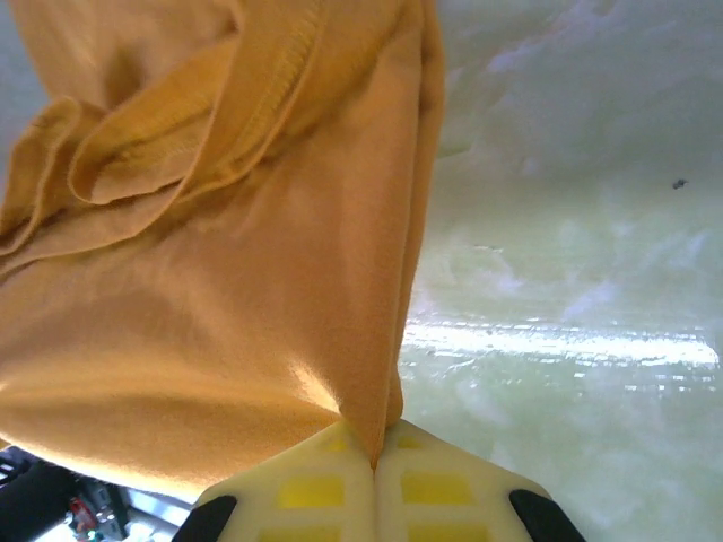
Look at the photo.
9.9 inches: is the surface at [629, 129] farther than that from the camera? Format: JSON
Answer: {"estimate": false}
What's the z-distance of the surface at [686, 265] from the camera? (Unit: inches) Format: JSON
Answer: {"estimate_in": 5.5}
Which is closer: the surface at [681, 440], the surface at [626, 41]? Format: JSON
Answer: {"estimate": "surface at [626, 41]"}
Depth of the surface at [519, 303] from the viewer? (Unit: inches) Format: JSON
Answer: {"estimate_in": 6.7}
Estimate the distance between the camera and the surface at [559, 192]. (Unit: inches) Format: JSON
Answer: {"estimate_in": 6.0}
